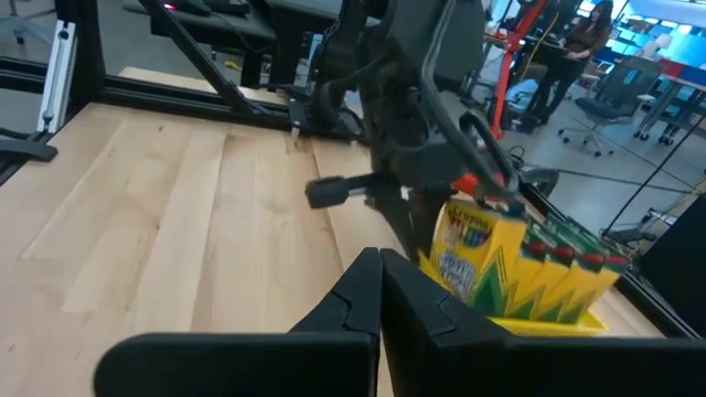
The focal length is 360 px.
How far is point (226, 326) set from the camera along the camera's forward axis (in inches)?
11.33

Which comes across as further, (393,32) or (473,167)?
(473,167)

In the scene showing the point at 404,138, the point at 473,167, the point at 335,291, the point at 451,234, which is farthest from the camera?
the point at 451,234

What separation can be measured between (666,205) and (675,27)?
2.09 m

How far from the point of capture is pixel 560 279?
268 millimetres

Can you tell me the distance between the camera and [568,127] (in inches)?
171.13

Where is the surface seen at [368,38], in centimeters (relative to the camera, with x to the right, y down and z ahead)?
(1.5, -13.1, 28.6)

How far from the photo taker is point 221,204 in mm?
413

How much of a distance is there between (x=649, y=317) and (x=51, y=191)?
703 mm

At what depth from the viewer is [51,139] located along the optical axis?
1.416 ft

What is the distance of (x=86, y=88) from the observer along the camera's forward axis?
1.695 ft

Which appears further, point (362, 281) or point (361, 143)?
point (361, 143)

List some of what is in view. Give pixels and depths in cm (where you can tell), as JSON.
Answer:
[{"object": "boxes", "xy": [519, 270], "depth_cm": 26.5}, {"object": "basket", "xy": [554, 328]}]

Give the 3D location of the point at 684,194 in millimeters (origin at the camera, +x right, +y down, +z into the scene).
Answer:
(3223, -65, 3414)

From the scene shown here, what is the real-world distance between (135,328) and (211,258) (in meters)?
0.09

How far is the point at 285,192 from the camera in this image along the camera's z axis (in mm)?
469

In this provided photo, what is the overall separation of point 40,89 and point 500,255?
64.3cm

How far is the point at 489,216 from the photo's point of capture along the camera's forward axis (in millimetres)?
260
